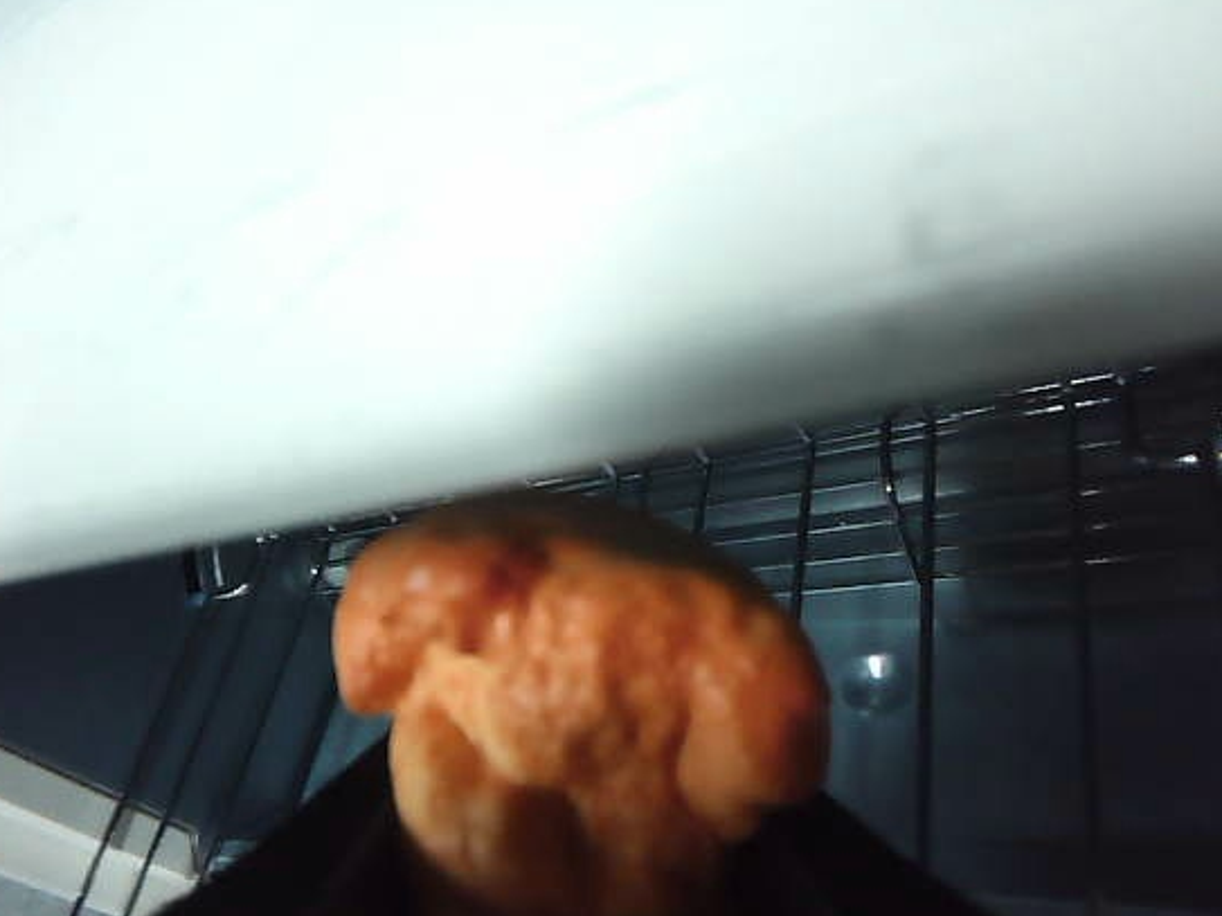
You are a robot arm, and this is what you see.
**Question:** Tell me if the golden-brown bread located at x=601, y=696 would slide into a 0.063m opening without touching the sides.
A) No
B) Yes
**Answer:** B)

**Question:** Estimate how far from the lens the golden-brown bread located at x=601, y=696 is.
A) 0.052m
B) 0.125m
C) 0.080m
D) 0.196m
**Answer:** C)

